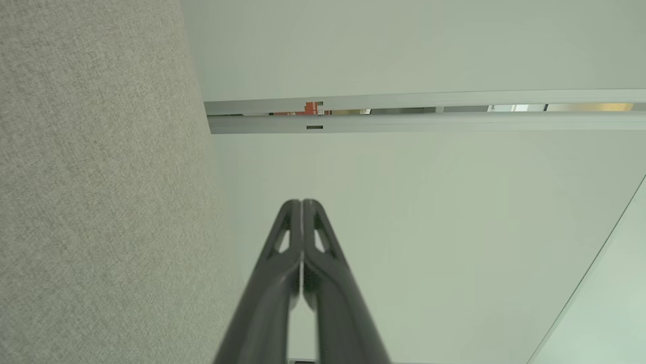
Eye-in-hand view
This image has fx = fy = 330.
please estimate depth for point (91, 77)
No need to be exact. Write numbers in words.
nineteen centimetres
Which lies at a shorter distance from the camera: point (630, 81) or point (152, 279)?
point (152, 279)
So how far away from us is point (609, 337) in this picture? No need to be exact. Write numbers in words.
one hundred twenty centimetres
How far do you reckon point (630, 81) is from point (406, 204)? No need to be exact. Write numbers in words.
fifty centimetres
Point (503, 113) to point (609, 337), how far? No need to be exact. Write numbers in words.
one hundred five centimetres
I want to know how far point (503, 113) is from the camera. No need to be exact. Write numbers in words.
seventy-three centimetres
